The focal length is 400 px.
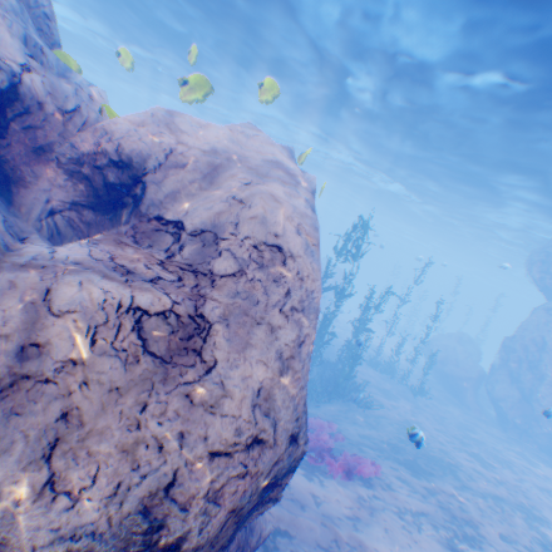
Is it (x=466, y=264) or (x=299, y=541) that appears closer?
(x=299, y=541)

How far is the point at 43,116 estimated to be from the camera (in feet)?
18.1

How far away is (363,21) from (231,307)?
13.3 metres

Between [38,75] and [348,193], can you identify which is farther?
[348,193]

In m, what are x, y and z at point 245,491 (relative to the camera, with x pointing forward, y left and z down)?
(4.15, 0.34, 2.29)

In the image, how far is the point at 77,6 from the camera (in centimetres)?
2500

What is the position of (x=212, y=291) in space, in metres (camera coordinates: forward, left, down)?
(4.81, 0.78, 0.20)

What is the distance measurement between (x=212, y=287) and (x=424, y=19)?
39.7 ft

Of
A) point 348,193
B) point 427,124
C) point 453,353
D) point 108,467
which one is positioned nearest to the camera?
point 108,467

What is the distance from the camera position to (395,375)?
80.7ft

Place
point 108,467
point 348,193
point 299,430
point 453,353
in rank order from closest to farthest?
point 108,467 < point 299,430 < point 453,353 < point 348,193

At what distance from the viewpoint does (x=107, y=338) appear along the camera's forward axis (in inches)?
158

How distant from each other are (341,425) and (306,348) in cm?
1267

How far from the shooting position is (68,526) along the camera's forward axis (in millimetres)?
3259

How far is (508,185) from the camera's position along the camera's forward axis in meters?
23.5

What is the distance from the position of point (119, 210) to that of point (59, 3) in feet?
91.8

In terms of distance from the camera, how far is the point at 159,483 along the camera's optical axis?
365 cm

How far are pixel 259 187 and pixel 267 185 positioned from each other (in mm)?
301

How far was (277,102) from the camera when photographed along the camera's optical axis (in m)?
26.7

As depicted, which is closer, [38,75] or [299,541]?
[38,75]

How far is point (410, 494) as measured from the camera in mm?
11836

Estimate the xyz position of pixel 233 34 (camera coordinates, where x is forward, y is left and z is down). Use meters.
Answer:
(19.28, 2.05, -11.29)

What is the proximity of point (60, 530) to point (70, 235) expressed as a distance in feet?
14.1
